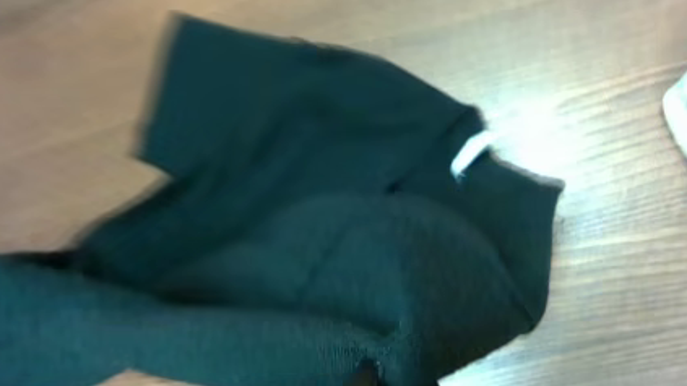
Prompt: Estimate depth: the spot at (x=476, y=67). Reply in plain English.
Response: The estimated depth of the spot at (x=476, y=67) from the camera is 44.6 cm.

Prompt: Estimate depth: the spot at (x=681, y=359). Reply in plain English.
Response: The estimated depth of the spot at (x=681, y=359) from the camera is 36.6 cm.

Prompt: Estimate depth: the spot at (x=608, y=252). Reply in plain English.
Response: The estimated depth of the spot at (x=608, y=252) from the camera is 39.2 cm.

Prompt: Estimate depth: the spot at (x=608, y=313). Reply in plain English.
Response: The estimated depth of the spot at (x=608, y=313) from the camera is 38.6 cm.

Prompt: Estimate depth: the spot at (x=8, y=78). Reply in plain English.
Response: The estimated depth of the spot at (x=8, y=78) from the camera is 62.4 cm.

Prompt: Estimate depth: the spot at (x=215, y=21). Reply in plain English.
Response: The estimated depth of the spot at (x=215, y=21) from the camera is 54.1 cm.

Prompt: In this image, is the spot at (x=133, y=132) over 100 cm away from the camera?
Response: No.

